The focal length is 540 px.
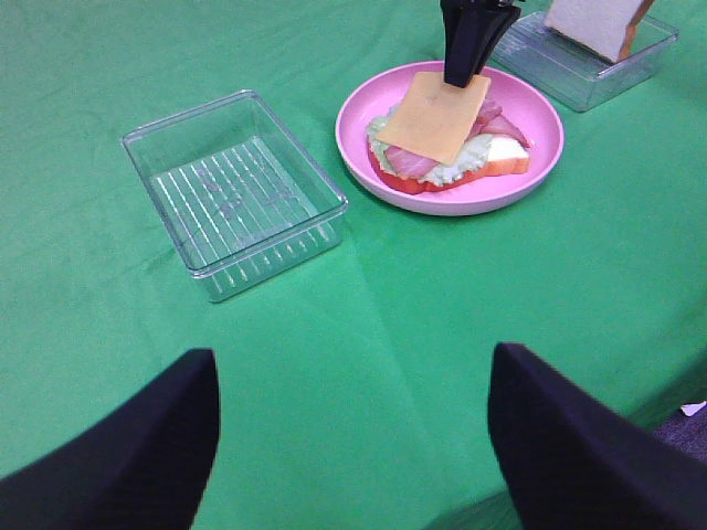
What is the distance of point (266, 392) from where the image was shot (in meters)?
0.38

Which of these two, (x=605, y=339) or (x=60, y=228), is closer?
(x=605, y=339)

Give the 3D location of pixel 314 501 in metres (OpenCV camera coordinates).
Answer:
(-0.023, 0.159, 0.334)

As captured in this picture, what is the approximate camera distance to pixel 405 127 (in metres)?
0.50

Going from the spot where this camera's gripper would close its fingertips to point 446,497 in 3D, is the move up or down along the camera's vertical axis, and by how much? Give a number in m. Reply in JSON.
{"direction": "down", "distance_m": 0.124}

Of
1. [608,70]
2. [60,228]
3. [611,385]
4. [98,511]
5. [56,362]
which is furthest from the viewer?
[608,70]

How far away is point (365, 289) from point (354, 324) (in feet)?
0.11

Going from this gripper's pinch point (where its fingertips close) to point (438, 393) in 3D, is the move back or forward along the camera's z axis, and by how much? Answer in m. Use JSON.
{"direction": "forward", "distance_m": 0.255}

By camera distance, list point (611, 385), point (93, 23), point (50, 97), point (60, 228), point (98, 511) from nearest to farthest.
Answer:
point (98, 511)
point (611, 385)
point (60, 228)
point (50, 97)
point (93, 23)

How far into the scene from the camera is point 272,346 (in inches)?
15.94

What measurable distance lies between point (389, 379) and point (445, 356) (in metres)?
0.04

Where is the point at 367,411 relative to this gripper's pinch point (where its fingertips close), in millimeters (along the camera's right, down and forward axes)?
(11, 83, 248)

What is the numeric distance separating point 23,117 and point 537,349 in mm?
578

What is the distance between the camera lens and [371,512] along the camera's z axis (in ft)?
1.08

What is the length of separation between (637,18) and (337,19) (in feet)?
1.16

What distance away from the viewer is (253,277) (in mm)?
439

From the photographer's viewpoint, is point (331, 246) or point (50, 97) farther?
point (50, 97)

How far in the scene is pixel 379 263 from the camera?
0.45m

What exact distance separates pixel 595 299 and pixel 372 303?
6.70 inches

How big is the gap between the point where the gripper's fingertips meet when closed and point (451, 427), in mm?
264

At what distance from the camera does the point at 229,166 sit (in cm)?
53.7

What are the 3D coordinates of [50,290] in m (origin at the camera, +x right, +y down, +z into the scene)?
(-0.245, 0.041, 0.447)

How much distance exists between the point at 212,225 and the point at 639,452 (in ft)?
1.45

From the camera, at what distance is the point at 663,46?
565mm

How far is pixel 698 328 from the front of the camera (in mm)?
401

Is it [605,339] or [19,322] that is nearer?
[605,339]

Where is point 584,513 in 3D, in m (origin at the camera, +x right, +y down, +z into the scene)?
(0.033, 0.039, 0.078)
